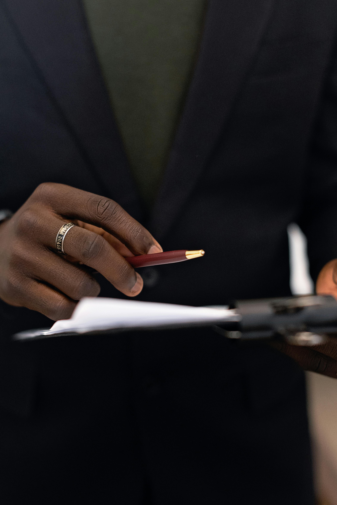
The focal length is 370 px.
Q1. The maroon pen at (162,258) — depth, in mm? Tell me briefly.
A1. Somewhere near 234 millimetres.

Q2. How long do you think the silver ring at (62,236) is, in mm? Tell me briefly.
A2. Roughly 21 millimetres at its longest.

